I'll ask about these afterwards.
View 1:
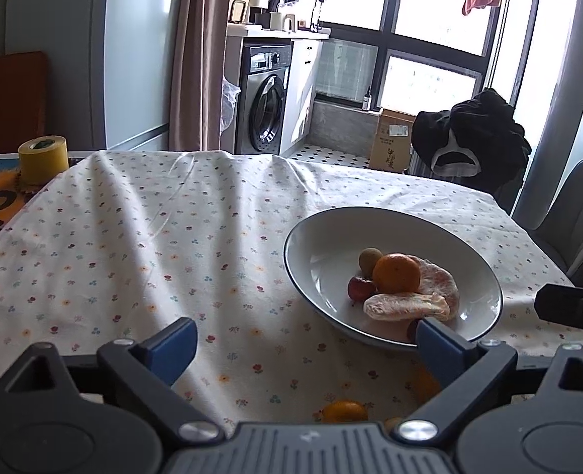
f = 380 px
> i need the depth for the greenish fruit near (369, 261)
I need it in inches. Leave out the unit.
14
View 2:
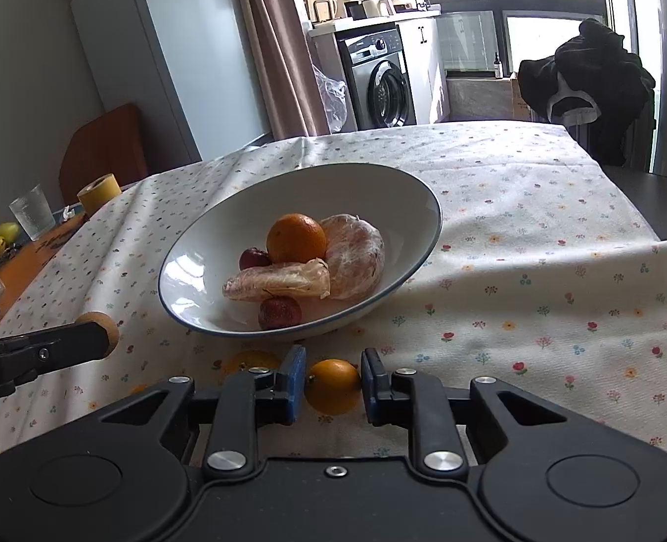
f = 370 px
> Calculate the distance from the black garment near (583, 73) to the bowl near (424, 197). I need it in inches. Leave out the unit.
39
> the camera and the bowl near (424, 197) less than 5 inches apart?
no
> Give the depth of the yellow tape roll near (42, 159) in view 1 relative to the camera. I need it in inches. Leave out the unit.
17
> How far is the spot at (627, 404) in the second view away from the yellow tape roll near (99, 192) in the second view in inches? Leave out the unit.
28
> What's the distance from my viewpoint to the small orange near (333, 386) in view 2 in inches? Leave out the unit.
5
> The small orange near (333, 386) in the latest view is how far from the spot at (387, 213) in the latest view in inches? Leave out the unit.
7
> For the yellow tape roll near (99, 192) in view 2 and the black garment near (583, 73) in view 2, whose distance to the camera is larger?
black garment
